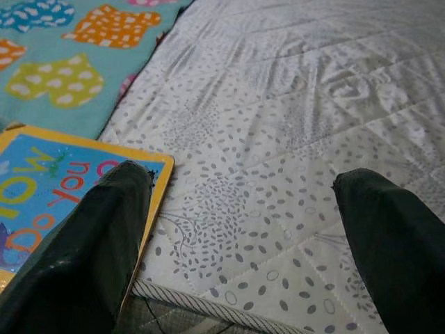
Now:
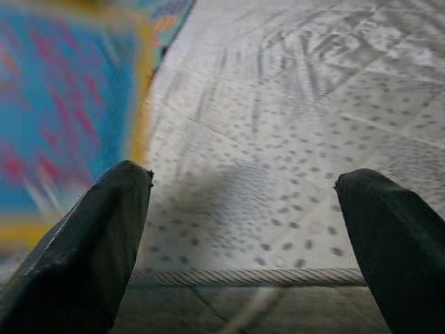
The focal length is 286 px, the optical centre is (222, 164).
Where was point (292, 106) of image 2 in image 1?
[288, 137]
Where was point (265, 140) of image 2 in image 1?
[253, 165]
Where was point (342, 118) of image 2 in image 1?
[329, 170]
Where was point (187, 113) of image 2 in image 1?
[186, 99]
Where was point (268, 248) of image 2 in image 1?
[225, 281]
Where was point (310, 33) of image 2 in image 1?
[329, 59]
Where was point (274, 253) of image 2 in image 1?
[230, 288]
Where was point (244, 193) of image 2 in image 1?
[218, 216]
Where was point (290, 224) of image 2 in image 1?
[251, 264]
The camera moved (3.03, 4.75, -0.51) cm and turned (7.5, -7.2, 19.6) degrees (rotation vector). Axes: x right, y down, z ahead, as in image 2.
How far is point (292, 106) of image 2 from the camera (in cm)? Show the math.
In image 1: (288, 137)
Lens distortion: small
With the camera's turn undone = (288, 137) rotated by (-7.5, 7.2, -19.6) degrees = (319, 146)
Disparity in y = 146 - 106 = 40 px
Pixels from centre = 146 - 164 = -18 px
Depth = (focal length · move down - pixels from centre · move ahead) / disparity = (286 · 4.75 - (-18) · (-0.51)) / 40 = (1358.5 - 9.18) / 40 = 1349.32 / 40 = 33.7 cm
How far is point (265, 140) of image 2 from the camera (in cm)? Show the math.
In image 1: (253, 165)
Lens distortion: small
With the camera's turn undone = (253, 165) rotated by (-7.5, 7.2, -19.6) degrees = (295, 185)
Disparity in y = 185 - 140 = 45 px
Pixels from centre = 185 - 164 = 21 px
Depth = (focal length · move down - pixels from centre · move ahead) / disparity = (286 · 4.75 - 21 · (-0.51)) / 45 = (1358.5 - (-10.71)) / 45 = 1369.21 / 45 = 30.4 cm
